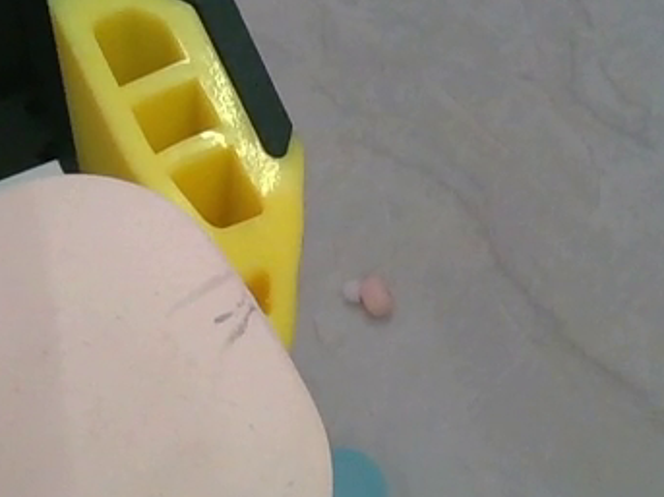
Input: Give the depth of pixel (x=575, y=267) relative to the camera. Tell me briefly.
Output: It's roughly 41.1cm from the lens.
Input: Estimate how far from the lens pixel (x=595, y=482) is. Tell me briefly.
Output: About 35.2cm from the camera.
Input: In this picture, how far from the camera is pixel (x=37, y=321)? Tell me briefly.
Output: 8.4cm or so.
